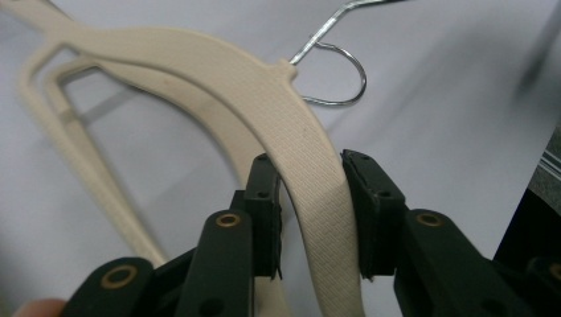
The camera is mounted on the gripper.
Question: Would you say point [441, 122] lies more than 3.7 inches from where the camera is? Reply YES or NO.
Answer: YES

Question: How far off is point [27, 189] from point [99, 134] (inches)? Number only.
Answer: 1.4

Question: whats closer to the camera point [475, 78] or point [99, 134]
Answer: point [99, 134]

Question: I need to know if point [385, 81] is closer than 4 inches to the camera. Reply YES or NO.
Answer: NO

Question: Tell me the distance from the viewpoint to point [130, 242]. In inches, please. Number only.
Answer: 4.5

